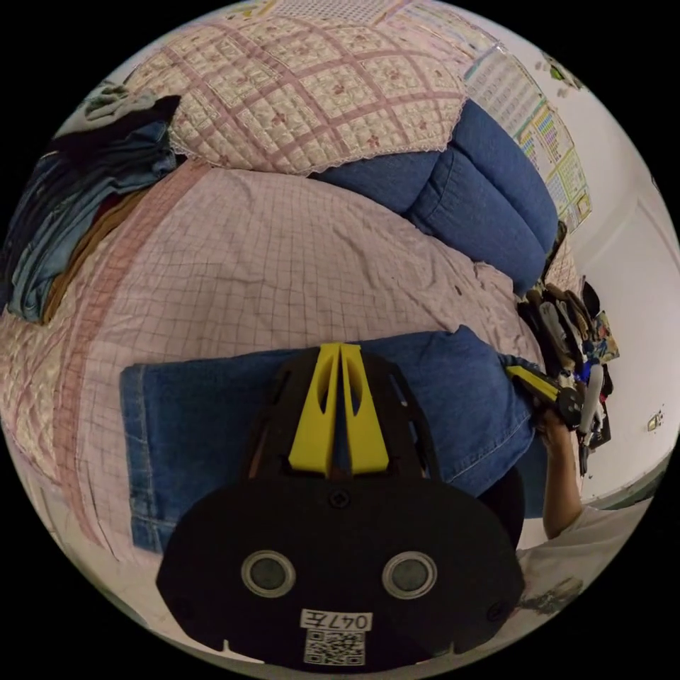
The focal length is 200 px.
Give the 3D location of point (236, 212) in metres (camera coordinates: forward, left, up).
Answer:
(0.524, 0.364, 0.456)

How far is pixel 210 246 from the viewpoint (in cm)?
43.0

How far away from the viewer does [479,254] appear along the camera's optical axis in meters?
1.33

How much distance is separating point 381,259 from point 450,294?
41.3 cm

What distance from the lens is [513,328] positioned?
1194 millimetres

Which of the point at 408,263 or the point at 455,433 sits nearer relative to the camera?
the point at 455,433

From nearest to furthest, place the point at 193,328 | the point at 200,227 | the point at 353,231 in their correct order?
1. the point at 193,328
2. the point at 200,227
3. the point at 353,231

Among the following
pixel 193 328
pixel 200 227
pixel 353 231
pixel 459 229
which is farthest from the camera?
pixel 459 229

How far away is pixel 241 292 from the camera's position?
414 mm

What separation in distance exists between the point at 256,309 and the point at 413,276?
63.6cm

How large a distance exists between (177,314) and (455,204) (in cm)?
158.4

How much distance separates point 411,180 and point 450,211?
362mm

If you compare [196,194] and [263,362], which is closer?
[263,362]

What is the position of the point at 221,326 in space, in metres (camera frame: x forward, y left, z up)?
(0.364, 0.252, 0.044)

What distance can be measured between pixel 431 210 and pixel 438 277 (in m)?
0.61

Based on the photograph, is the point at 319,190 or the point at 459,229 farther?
the point at 459,229

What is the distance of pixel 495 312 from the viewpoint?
1107 mm

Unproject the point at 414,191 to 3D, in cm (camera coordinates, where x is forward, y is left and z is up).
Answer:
(99.3, -44.8, 99.5)

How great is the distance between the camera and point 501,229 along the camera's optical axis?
1.17 meters

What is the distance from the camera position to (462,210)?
41.34 inches

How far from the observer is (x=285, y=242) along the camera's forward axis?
1.795 feet

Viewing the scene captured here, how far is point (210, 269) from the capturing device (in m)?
0.40

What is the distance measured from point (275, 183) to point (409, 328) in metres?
0.84
